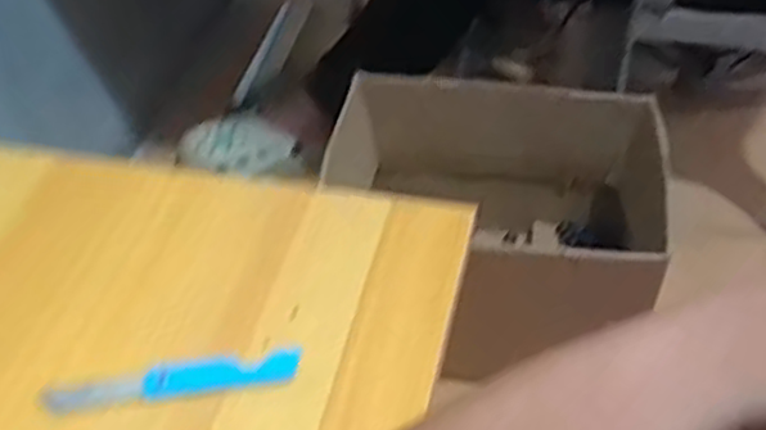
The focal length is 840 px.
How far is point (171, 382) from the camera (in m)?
0.40
